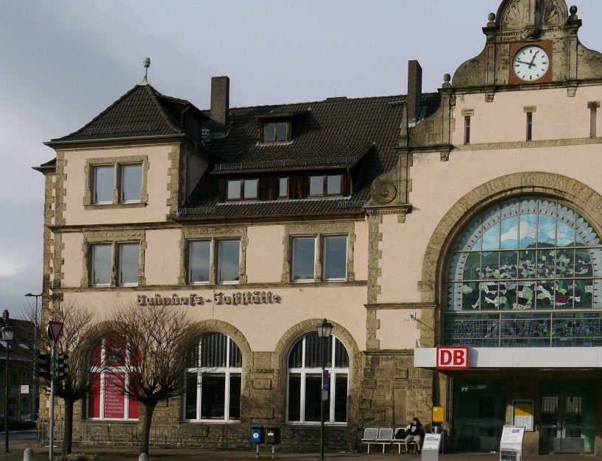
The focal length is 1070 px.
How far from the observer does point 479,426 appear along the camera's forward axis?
1430 inches

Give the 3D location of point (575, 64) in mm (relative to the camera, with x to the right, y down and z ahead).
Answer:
(9300, -5634, 35964)

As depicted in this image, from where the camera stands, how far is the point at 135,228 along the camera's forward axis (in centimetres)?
4147

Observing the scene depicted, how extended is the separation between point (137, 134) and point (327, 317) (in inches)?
413

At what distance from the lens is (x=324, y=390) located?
32.0 meters

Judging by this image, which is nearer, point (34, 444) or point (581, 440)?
point (581, 440)

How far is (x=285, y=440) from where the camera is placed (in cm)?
3842

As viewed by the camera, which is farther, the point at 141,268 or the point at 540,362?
the point at 141,268

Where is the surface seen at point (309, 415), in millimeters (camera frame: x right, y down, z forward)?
(303, 6684, 38490)

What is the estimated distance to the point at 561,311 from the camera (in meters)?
35.3

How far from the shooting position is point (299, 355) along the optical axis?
38960 millimetres

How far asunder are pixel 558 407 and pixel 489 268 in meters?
5.22

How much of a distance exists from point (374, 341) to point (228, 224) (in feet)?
24.3

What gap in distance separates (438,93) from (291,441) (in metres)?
13.8

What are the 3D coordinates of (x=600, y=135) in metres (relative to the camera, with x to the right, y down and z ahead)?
(10.02, -3.18, 35.44)

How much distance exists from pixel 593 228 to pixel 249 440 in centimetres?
1409

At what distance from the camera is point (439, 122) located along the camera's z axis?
123ft

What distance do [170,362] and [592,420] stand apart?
14115 millimetres

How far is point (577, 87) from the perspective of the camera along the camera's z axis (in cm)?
3582

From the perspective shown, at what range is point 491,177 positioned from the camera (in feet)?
119
